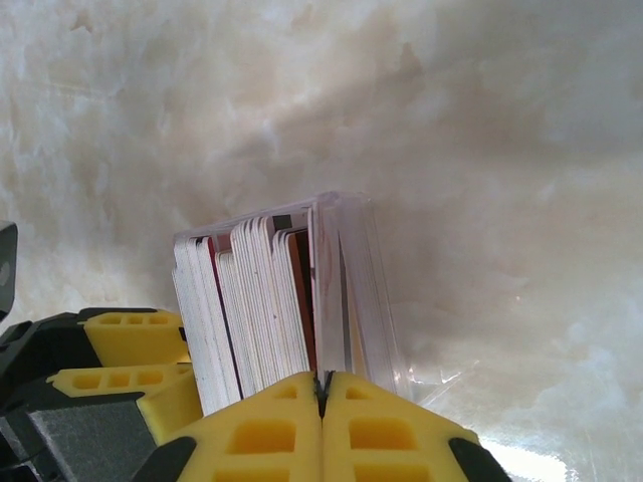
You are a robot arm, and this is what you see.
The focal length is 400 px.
depth from camera for the spot at pixel (301,103)
No need to be exact.
186 millimetres
Estimate depth: the spot at pixel (470,348). No need to be exact.
160 millimetres
When you look at this picture and think about how far things are from the camera, which would you say is nearer, the spot at pixel (82,291) or the spot at pixel (599,260)?
the spot at pixel (599,260)
Which one is farther, camera-wise: the spot at pixel (530,420) or the spot at pixel (284,400)?
the spot at pixel (530,420)
What's the range from the camera to the spot at pixel (224,302)? No need to be exact.
142 millimetres
